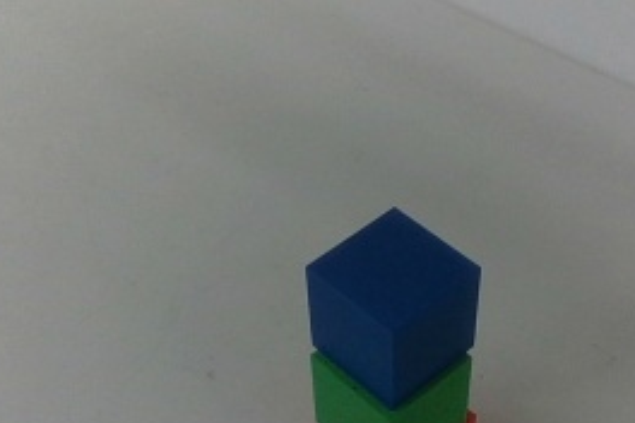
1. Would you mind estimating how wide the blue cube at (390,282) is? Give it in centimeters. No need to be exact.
6 cm
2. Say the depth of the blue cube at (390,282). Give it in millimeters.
394 mm
